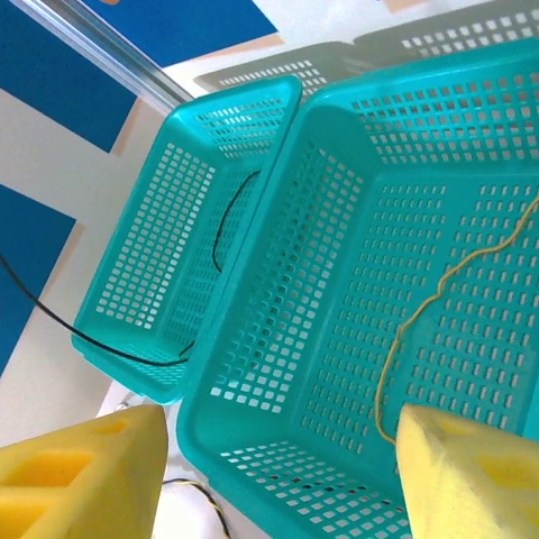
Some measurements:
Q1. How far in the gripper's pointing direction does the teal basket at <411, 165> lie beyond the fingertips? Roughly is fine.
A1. Looks like 36 centimeters.

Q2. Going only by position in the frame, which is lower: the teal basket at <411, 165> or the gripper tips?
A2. In the frame, the gripper tips appear lower than the teal basket at <411, 165>.

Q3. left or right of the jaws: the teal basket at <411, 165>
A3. Hmm, right.

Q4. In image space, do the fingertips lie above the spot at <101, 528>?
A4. Yes.

